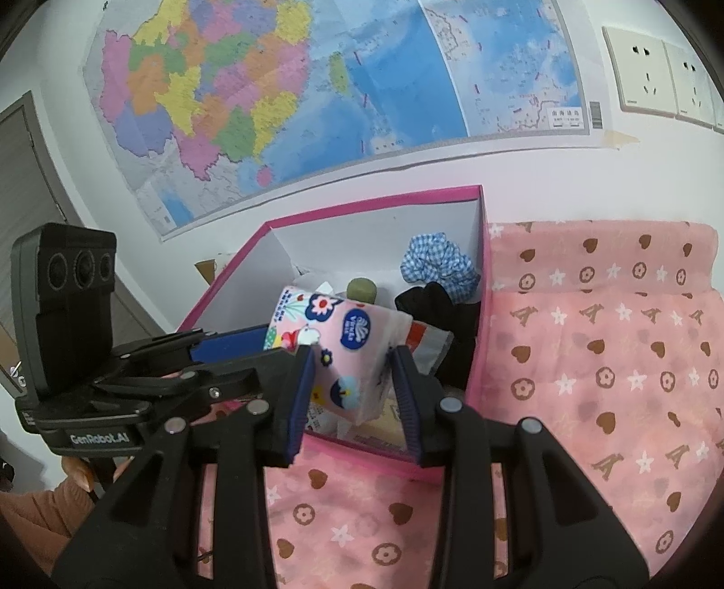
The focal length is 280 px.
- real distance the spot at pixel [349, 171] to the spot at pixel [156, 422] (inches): 13
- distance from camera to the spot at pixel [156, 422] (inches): 3
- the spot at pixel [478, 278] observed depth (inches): 11
